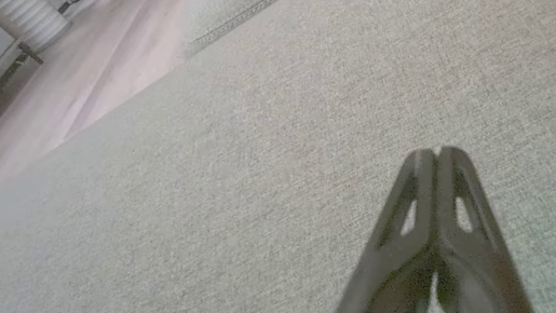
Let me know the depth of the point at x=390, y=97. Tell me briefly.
The depth is 0.227 m.
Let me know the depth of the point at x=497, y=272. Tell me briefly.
The depth is 0.070 m.
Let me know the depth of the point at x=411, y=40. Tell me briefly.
The depth is 0.245 m.
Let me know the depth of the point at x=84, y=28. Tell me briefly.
The depth is 3.235 m.
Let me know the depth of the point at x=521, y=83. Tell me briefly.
The depth is 0.182 m.
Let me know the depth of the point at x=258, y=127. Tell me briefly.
The depth is 0.281 m.
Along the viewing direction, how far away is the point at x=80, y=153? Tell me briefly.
0.431 m.
